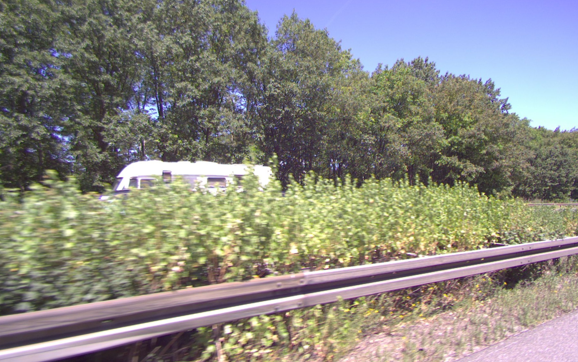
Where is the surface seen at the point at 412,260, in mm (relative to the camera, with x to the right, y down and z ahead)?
(1344, 826, 3397)

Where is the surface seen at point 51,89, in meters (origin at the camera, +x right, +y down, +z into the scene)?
(-15.00, -5.52, 20.61)

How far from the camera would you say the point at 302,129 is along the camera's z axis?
3515cm

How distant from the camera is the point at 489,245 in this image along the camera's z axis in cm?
495

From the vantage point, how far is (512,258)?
15.0ft

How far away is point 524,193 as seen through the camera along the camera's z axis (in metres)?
60.1

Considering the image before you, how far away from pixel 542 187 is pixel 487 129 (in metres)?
26.3

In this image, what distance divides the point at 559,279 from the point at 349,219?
4209 mm

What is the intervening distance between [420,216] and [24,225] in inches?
143

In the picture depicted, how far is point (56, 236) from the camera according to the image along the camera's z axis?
2.13 meters

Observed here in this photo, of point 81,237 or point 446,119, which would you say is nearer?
point 81,237

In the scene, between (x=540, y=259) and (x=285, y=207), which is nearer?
(x=285, y=207)

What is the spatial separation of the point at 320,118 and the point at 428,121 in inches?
527

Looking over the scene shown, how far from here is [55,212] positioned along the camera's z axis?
2344 millimetres

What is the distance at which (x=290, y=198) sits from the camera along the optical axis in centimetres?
288

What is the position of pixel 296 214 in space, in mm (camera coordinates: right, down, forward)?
(70, 287, 2845)

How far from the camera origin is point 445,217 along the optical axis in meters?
4.62

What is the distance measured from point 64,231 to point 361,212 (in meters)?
2.54

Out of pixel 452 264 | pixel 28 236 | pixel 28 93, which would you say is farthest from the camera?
pixel 28 93

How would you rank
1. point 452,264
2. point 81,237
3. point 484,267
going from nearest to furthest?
point 81,237 → point 452,264 → point 484,267

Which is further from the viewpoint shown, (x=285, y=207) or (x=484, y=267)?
(x=484, y=267)

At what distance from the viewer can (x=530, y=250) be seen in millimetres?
4843

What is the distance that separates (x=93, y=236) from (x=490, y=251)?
14.9 feet
